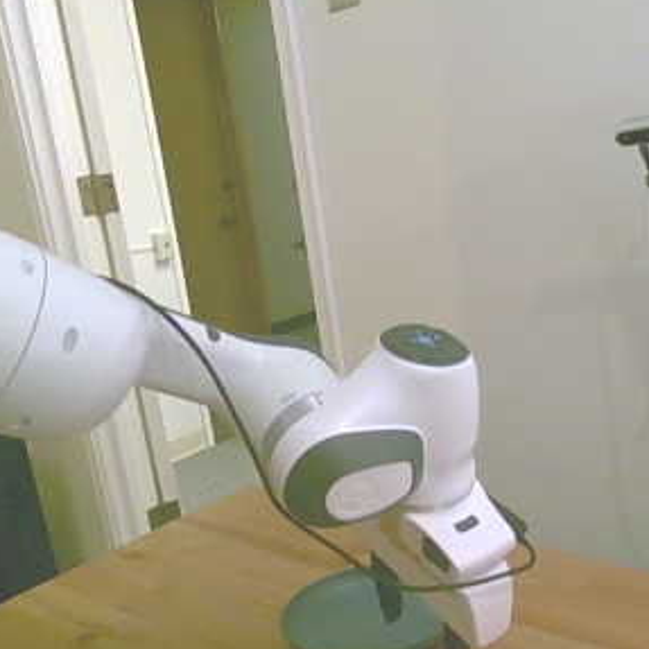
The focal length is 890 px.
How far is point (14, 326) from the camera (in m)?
0.459
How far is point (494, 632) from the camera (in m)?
0.725
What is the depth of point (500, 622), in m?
0.726
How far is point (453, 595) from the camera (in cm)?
73.5
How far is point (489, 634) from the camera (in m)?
0.723
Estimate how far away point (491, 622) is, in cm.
71.8
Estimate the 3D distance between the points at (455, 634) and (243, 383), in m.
0.288
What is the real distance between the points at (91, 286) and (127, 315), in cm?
2.7
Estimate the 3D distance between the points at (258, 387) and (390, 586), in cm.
27.6
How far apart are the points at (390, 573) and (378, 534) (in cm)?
5.3
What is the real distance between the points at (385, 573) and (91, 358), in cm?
44.0
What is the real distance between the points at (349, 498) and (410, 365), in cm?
10.5
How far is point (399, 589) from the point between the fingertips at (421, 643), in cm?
5.6
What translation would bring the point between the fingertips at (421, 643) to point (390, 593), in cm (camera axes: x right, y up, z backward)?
-3.1, 4.8, 0.0
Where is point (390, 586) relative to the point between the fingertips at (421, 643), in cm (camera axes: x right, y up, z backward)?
-3.1, 5.6, 0.5
